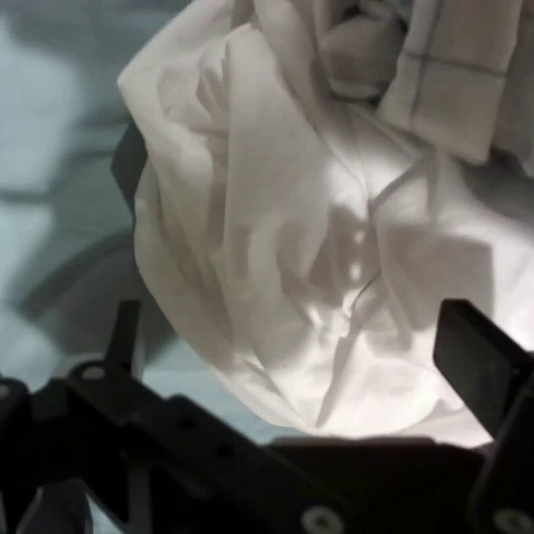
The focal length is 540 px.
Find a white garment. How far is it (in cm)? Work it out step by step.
Position in the image: (317, 227)
Opposite edges: (211, 365), (423, 149)
Apparent size = sqrt((423 - 211)**2 + (365 - 149)**2) = 303 px
True size ~ 12.0 cm
Depth = focal length * true size / apparent size = 540 * 12.0 / 303 = 21.4 cm
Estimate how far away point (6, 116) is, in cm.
25.1
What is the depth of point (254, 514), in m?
0.072
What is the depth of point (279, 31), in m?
0.204
